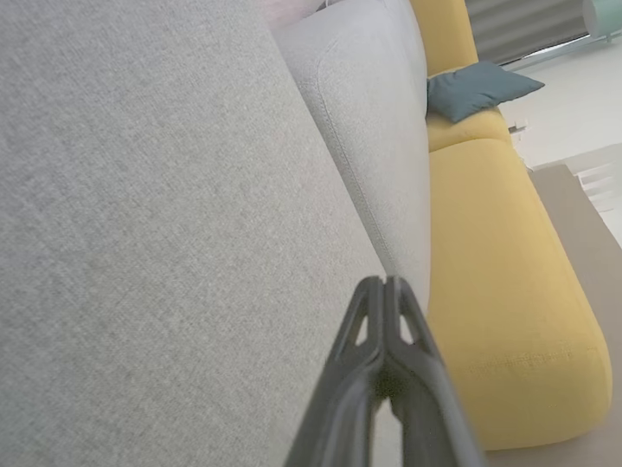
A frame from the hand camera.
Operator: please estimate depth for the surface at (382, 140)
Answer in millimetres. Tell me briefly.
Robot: The surface at (382, 140) is at a depth of 740 millimetres.
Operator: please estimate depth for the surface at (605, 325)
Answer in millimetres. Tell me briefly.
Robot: The surface at (605, 325) is at a depth of 1027 millimetres.
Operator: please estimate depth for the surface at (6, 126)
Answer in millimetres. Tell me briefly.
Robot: The surface at (6, 126) is at a depth of 157 millimetres.
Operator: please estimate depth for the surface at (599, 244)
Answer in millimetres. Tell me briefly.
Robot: The surface at (599, 244) is at a depth of 1284 millimetres.
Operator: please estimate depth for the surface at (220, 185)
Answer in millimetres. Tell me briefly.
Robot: The surface at (220, 185) is at a depth of 248 millimetres.
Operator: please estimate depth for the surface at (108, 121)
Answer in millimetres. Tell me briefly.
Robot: The surface at (108, 121) is at a depth of 194 millimetres.
